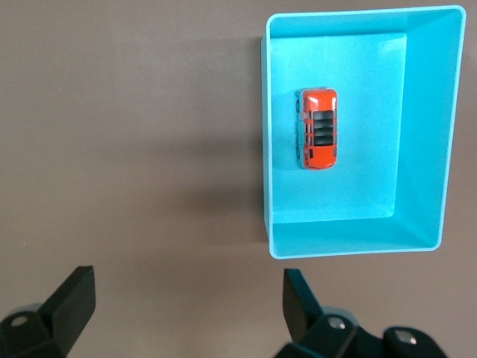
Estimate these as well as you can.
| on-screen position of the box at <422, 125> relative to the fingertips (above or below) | Above |
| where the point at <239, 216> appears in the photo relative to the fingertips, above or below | Above |
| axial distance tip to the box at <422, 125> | 301 mm |
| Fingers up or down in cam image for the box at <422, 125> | Up |
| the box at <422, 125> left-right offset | Right: 314 mm |
